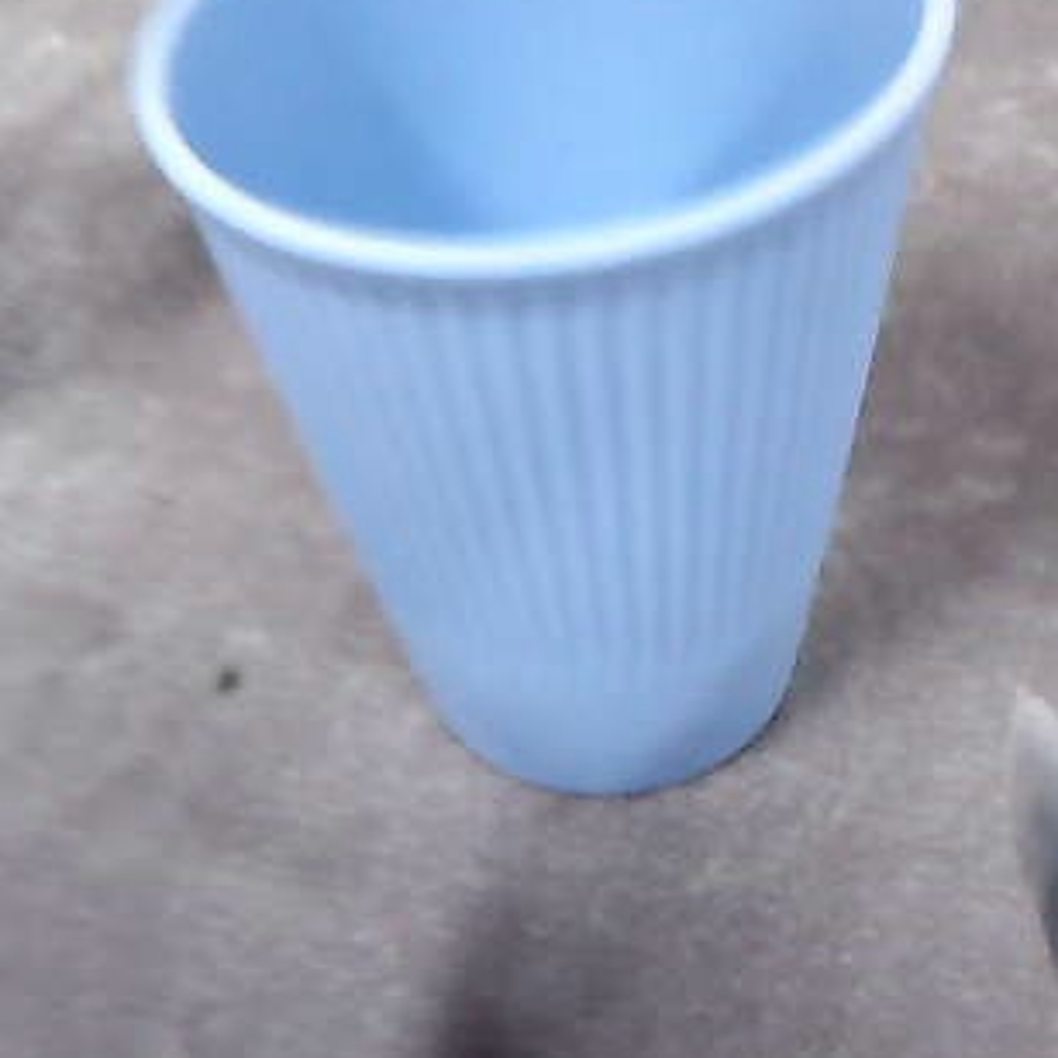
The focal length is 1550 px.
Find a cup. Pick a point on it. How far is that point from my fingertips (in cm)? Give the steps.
Where the fingertips would meet: pixel (491, 766), depth ≈ 13.4 cm
Cup: pixel (529, 112), depth ≈ 20.6 cm
Ahead = object depth - fingertip depth = 20.6 - 13.4 = 7.2 cm
Right of the fingertips ≈ 0.5 cm
Down from the fingertips ≈ -7.3 cm
Distance = sqrt(ahead^2 + right^2 + down^2) = sqrt(7.2^2 + 0.5^2 + (-7.3)^2) = 10.3 cm
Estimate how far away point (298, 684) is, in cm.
23.5
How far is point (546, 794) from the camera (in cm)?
21.7
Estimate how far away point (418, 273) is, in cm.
13.4
